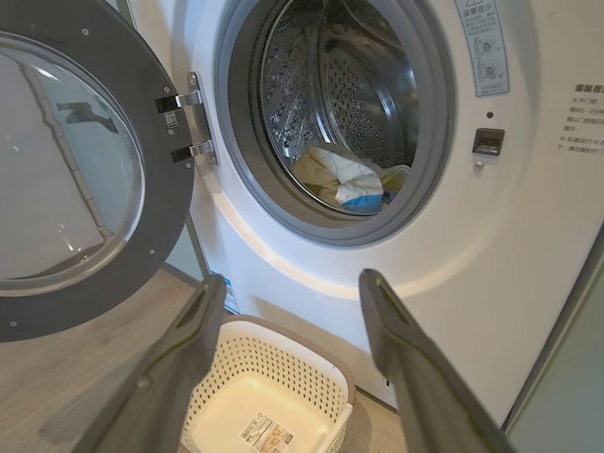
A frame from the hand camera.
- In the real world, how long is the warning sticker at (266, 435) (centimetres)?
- I'd guess 7.6 centimetres.
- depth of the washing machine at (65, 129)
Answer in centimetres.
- Approximately 37.8 centimetres.
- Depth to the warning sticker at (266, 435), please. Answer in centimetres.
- The warning sticker at (266, 435) sits about 55.0 centimetres away.
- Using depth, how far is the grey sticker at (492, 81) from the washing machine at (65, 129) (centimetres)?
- approx 44.6 centimetres
